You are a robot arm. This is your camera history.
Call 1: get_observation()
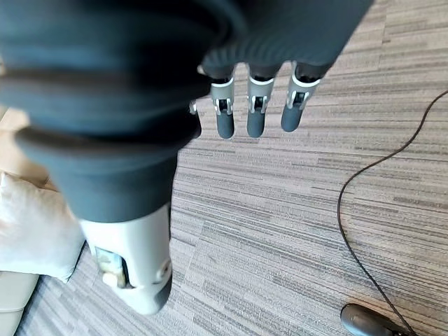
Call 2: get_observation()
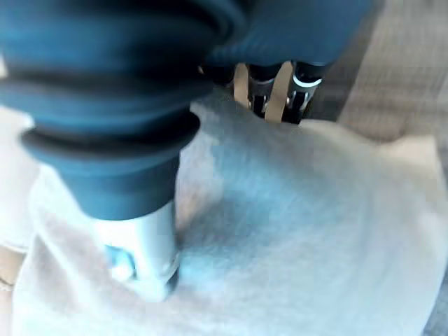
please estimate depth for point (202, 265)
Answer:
about 0.099 m
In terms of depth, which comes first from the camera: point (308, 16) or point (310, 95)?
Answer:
point (308, 16)
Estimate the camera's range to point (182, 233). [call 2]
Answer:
about 0.101 m
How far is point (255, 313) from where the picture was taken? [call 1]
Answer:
about 0.610 m
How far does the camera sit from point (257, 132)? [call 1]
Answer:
about 0.199 m
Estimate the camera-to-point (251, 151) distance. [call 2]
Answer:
about 0.111 m
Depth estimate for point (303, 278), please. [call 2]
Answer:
about 0.118 m
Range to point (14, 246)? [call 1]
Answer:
about 0.900 m
